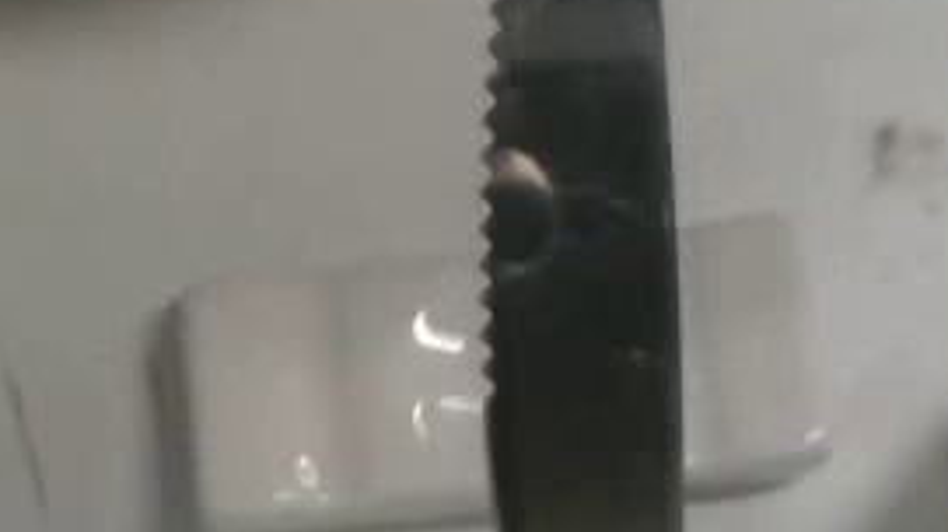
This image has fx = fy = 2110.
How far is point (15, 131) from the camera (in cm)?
37.3
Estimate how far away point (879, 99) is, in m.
0.37
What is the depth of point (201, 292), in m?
0.35
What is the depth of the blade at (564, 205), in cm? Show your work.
Actual size ≈ 1.5 cm
Edges: (489, 208), (671, 203)
Size in the image = sqrt((671 - 489)^2 + (208 - 203)^2) = 182 px
Depth = focal length * actual size / size in the image = 2110 * 1.5 / 182 = 17.4 cm
